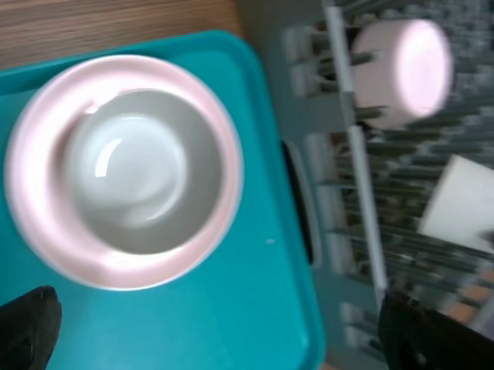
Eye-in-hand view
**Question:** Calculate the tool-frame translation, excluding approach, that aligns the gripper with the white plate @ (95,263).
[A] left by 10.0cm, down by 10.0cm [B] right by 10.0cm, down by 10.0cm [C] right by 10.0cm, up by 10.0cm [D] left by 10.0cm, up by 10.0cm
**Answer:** A

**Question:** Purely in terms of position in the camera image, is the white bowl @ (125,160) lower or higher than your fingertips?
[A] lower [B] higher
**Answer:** B

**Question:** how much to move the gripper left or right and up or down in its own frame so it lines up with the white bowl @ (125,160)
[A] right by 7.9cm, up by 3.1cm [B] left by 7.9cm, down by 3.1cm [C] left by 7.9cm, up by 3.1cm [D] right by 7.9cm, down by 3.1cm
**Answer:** B

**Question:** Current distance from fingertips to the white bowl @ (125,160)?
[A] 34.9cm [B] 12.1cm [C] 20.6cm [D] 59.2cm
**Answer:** C

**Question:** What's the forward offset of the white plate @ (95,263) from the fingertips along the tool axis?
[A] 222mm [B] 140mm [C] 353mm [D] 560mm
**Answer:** B

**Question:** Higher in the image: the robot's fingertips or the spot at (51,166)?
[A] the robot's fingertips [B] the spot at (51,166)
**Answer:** B

